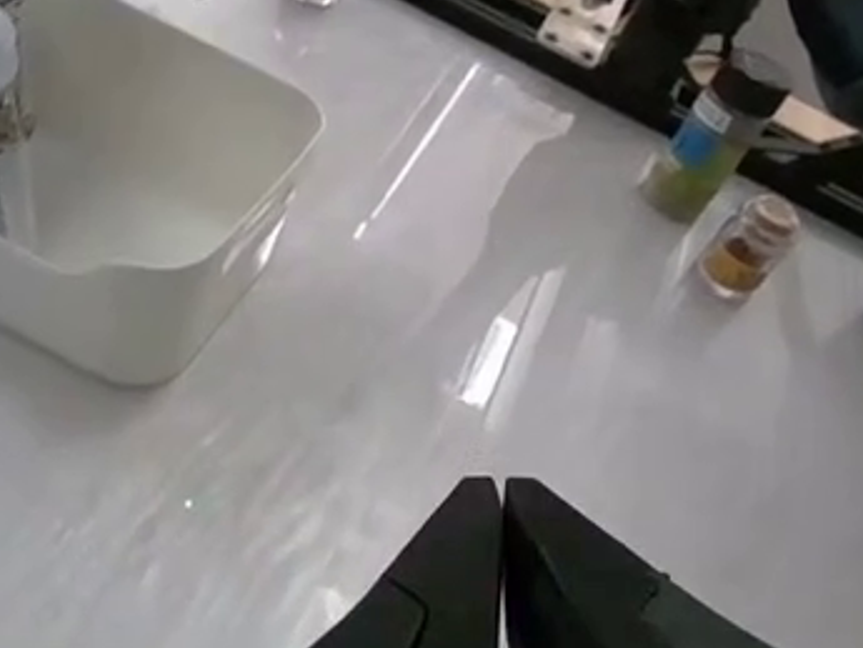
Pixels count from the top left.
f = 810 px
Q: 90 mm: is the cap near 751,83 wider than that? Return a boolean.
A: false
Q: What's nearer the camera in this picture, the white tray near 171,143 or the cap near 751,83?
A: the white tray
